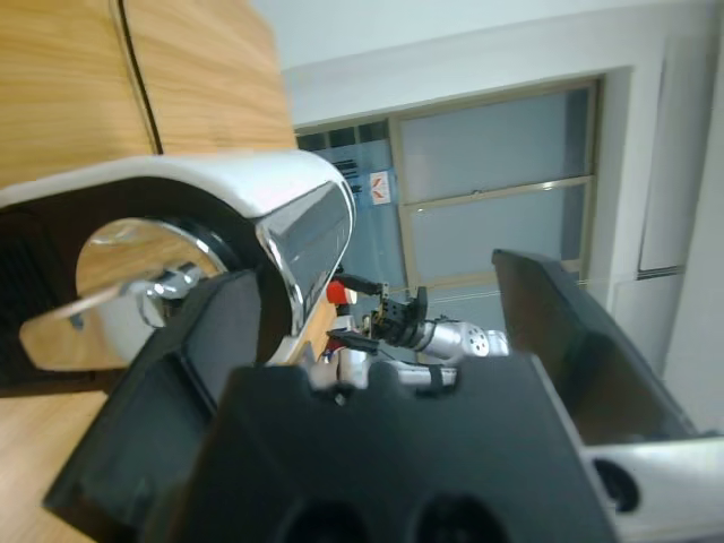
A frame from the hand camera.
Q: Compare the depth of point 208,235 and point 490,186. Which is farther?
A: The more distant is point 490,186.
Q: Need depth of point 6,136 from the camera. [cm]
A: That's 21.7 centimeters.
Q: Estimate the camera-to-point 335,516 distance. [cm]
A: 4.2 centimeters or so.
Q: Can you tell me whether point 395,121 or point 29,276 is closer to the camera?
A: It looks like point 29,276 is nearer.
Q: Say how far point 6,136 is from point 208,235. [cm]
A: About 22.9 centimeters, straight-line.
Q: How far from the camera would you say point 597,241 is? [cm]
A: It's 195.1 centimeters away.
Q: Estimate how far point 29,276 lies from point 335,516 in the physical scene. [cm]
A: About 16.9 centimeters, straight-line.
